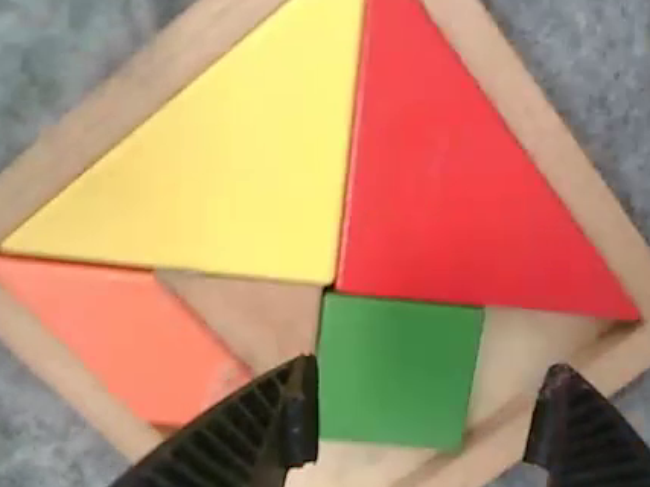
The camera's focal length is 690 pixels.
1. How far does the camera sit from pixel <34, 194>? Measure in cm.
It's 14.6cm away.
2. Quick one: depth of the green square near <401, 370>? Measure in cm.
About 15.5cm from the camera.
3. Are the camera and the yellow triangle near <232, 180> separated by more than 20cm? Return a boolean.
false
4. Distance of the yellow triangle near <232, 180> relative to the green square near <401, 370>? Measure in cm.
Approximately 5.6cm.
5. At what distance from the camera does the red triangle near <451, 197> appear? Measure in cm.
Roughly 14.5cm.
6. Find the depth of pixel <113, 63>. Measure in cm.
Depth: 15.0cm.
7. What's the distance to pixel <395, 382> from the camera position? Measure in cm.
Somewhere near 15.5cm.
